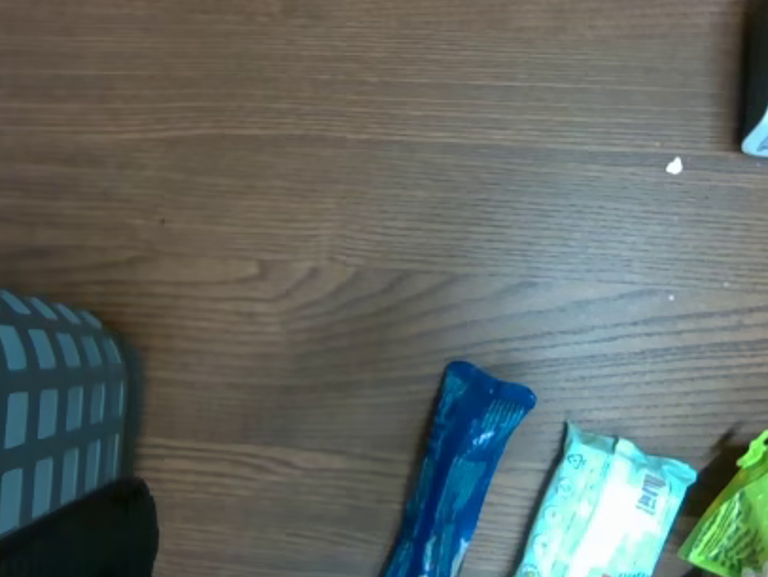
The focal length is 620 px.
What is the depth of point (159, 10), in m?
0.431
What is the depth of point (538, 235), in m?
0.415
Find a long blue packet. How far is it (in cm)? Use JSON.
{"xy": [487, 405], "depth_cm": 37.7}
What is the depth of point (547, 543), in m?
0.378
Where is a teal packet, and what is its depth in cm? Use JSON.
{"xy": [615, 490], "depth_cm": 37.3}
